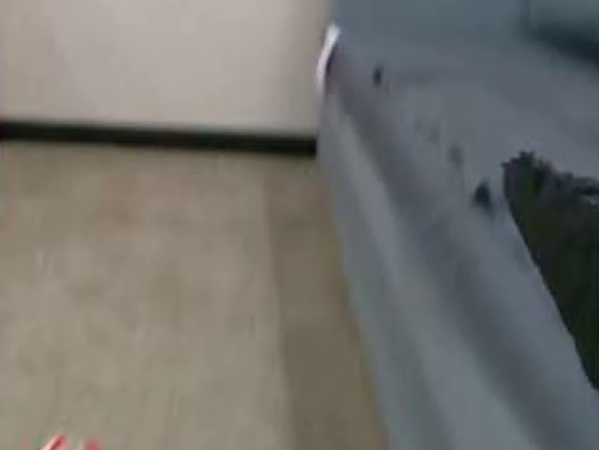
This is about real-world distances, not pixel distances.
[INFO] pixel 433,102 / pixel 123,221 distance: 67.7 cm
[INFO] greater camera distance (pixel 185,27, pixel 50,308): pixel 185,27
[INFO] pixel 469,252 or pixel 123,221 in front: pixel 469,252
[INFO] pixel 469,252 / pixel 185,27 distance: 106.5 cm
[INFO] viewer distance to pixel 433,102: 74.9 cm
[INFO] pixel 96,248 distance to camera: 109.6 cm
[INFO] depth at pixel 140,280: 102.5 cm
